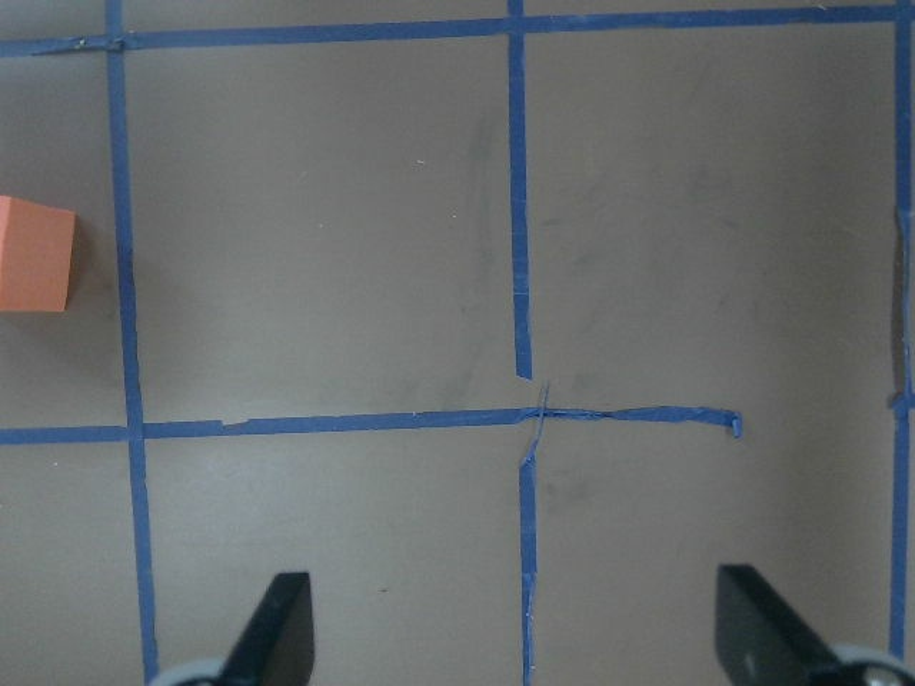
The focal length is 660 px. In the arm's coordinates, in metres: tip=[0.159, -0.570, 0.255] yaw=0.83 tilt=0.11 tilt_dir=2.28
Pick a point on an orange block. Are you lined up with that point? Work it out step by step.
Orange block: pixel (36, 232)
Going straight down, the gripper lands at: (478, 438)
Error right in the picture ≈ -0.248 m
Error up in the picture ≈ 0.129 m
Picture right, in the arm's axes = (cos(yaw), sin(yaw)) = (cos(0.83), sin(0.83)) = (0.675, 0.738)
Picture up, in the arm's axes = (-sin(yaw), cos(yaw)) = (-0.738, 0.675)
Move = error right × picture right + error up × picture up = -0.248 × (0.675, 0.738) + 0.129 × (-0.738, 0.675) = (-0.263, -0.096) m
Target = tip + move = (0.159, -0.570) + (-0.263, -0.096) = (-0.104, -0.666) m
Length of the move = √((-0.263)² + (-0.096)²) = 0.280 m
Lined up (within 0.02 m)? 0.280 ≥ 0.02, so no
